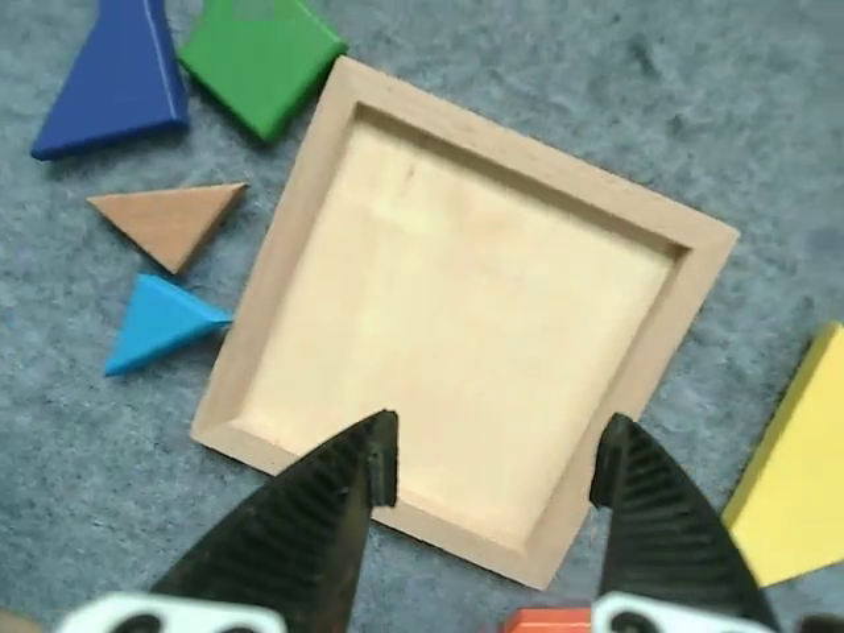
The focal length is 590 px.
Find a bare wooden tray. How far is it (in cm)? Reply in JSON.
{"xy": [540, 168], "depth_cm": 16.1}
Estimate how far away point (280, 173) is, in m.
0.17
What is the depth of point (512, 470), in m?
0.18
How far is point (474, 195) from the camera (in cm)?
16.9
